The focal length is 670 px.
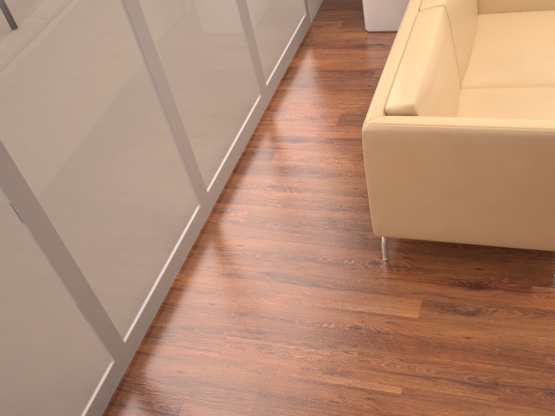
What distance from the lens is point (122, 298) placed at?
296 centimetres

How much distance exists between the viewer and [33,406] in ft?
8.02

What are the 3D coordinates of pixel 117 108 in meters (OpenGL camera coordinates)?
(-0.67, 0.41, -2.86)

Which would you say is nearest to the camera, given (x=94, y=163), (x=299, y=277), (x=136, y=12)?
(x=94, y=163)

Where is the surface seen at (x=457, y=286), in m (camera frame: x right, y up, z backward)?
(0.82, -0.36, -3.01)

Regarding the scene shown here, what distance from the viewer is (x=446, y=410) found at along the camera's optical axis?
2560 mm

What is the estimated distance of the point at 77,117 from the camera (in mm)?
2616

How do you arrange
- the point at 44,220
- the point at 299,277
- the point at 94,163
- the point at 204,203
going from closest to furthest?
the point at 44,220 < the point at 94,163 < the point at 299,277 < the point at 204,203

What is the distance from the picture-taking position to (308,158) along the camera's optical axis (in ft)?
12.9

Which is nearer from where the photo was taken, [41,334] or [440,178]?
[41,334]

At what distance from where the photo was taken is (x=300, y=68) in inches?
184

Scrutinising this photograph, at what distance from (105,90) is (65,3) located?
376 millimetres

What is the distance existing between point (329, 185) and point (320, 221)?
287 mm

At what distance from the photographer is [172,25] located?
3.24m

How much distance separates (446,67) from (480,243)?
806mm

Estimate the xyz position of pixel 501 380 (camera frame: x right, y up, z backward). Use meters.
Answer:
(0.90, -0.70, -2.61)

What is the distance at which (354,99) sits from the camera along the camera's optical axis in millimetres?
4272

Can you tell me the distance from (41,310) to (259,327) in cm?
100

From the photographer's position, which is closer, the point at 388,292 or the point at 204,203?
the point at 388,292

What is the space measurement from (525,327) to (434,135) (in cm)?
92

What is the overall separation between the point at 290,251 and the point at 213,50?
116 cm

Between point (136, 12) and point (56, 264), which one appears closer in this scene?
point (56, 264)

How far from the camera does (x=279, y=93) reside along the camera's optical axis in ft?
14.8
